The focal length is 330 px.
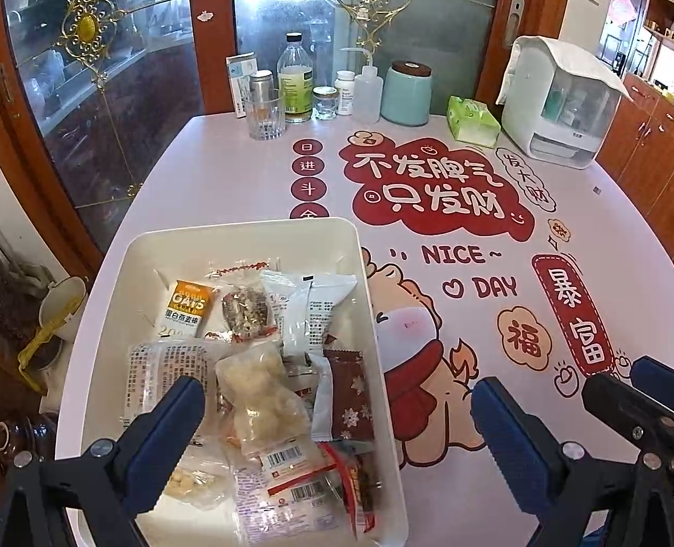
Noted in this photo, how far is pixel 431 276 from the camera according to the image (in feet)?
1.320

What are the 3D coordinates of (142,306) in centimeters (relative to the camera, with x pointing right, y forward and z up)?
(-21.3, 31.3, -3.5)

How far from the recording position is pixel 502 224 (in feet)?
1.573

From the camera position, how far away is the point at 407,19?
57.0 centimetres

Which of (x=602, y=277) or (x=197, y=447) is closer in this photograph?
(x=197, y=447)

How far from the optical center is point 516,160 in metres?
0.625

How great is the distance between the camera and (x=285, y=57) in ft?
1.806

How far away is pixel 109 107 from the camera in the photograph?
2.155 feet

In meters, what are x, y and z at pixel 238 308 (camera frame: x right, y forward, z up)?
(-0.100, 0.319, -0.035)

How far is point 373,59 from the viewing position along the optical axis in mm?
649

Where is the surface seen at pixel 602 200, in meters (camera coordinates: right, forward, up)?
(0.636, 0.580, 0.185)

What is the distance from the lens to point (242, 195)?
487 millimetres

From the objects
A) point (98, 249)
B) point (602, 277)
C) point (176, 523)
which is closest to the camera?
point (176, 523)

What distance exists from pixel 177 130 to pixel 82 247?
67.9 cm

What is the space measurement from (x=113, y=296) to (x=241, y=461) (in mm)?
192

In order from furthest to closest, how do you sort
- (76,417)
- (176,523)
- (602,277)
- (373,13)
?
(373,13) > (602,277) > (76,417) > (176,523)

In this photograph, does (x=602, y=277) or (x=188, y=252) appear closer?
(x=188, y=252)

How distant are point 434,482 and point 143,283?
0.365m

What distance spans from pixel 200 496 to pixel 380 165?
1.804ft

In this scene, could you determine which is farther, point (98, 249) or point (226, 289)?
point (98, 249)

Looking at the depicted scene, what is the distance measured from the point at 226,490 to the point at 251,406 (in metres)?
0.095

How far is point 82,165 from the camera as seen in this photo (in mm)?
772

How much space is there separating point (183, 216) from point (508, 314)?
47.8cm
